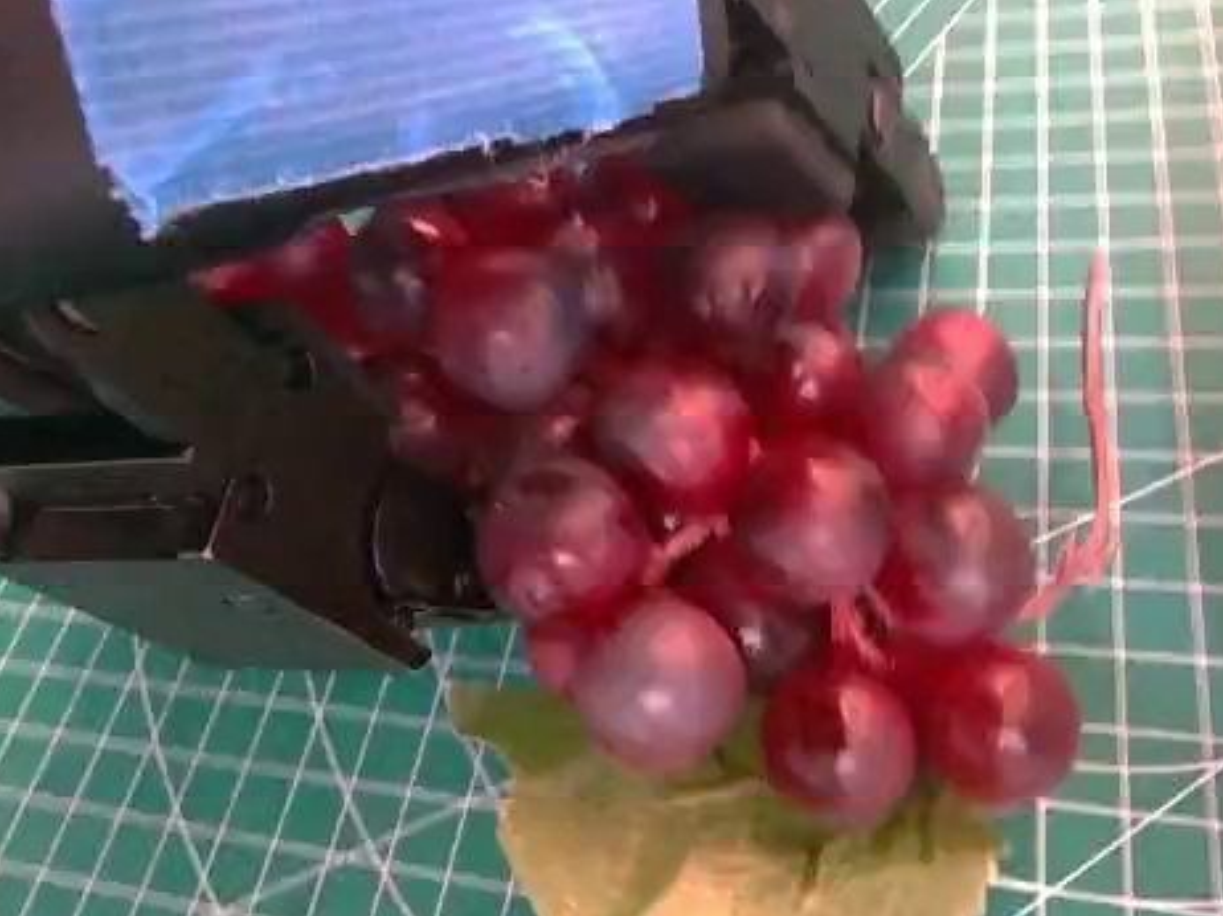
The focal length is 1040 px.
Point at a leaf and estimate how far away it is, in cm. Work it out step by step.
Position in the image: (734, 888)
Endpoints: (500, 817), (990, 888)
Apparent size = sqrt((990 - 500)^2 + (888 - 817)^2) = 495 px
Real size ≈ 6.0 cm
Depth = focal length * real size / apparent size = 1040 * 6.0 / 495 = 12.6 cm
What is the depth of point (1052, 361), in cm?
16.2
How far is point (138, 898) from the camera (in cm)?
15.0
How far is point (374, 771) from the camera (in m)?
0.152
